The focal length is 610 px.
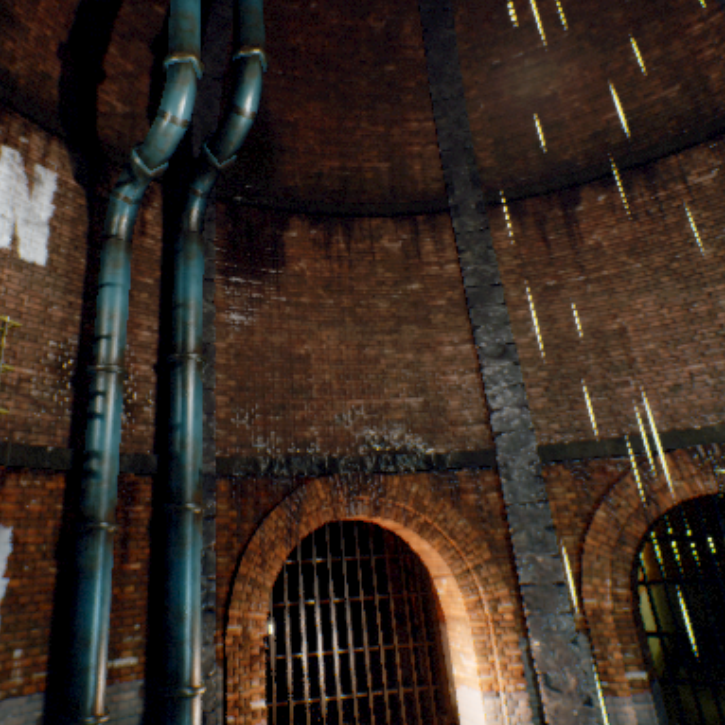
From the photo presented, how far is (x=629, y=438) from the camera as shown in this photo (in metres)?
10.6

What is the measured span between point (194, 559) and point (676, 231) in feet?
31.1

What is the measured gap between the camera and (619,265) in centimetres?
1130

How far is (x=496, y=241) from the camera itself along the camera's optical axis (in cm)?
1205

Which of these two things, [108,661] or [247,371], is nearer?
[108,661]

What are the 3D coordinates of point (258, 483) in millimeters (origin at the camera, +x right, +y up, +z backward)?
(-1706, -1868, -9886)

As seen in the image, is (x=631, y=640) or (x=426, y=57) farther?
(x=426, y=57)

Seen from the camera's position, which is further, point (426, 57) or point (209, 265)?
point (426, 57)

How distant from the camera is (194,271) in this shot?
9449mm

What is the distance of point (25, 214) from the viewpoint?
7.89m

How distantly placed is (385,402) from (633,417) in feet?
13.2

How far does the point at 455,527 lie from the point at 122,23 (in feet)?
34.2

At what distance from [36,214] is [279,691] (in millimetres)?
16273

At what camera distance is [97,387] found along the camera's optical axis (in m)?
7.95

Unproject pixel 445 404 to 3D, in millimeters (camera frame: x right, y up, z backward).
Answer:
(1419, -661, -11255)

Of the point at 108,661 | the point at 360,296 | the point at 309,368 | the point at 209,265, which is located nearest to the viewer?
the point at 108,661

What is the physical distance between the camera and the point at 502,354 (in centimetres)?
1127

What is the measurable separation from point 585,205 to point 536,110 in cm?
232

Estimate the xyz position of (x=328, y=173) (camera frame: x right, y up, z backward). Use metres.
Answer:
(-0.73, 3.96, -12.15)

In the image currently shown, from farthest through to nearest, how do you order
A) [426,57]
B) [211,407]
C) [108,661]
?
[426,57]
[211,407]
[108,661]

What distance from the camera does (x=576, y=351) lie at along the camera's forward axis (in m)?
11.3

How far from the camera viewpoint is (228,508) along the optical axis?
951 cm

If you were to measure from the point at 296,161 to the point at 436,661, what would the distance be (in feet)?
33.6
